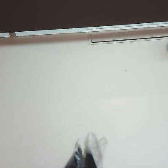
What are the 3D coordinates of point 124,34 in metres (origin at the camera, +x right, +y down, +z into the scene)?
(0.156, -0.193, 0.726)

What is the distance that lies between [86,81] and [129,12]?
0.434 m

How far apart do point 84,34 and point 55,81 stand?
0.368 m

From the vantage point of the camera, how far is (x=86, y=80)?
1.492ft

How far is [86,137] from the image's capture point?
0.303m

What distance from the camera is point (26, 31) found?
787mm

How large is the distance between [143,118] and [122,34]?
47.9cm

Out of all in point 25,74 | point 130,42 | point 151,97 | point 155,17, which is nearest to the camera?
point 151,97

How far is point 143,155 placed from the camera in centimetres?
26.3

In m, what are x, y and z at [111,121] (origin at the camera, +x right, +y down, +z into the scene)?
(0.047, 0.064, 0.328)

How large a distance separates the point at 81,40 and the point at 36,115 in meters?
0.410

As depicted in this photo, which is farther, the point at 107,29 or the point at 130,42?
the point at 107,29

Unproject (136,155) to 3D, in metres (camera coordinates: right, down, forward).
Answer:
(0.073, 0.099, 0.265)

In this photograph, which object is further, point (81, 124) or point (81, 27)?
point (81, 27)

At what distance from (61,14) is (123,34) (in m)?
0.251

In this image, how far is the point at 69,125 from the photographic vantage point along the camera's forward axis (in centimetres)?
33.2

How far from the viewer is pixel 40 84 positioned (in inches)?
18.20

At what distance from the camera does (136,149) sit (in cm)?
27.3

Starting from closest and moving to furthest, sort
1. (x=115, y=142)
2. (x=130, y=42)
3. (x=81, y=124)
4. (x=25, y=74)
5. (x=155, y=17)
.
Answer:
1. (x=115, y=142)
2. (x=81, y=124)
3. (x=25, y=74)
4. (x=130, y=42)
5. (x=155, y=17)

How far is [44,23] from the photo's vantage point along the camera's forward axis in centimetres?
76.7

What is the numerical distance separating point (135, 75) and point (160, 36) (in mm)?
302

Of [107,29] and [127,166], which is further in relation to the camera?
[107,29]

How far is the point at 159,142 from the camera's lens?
27.8cm
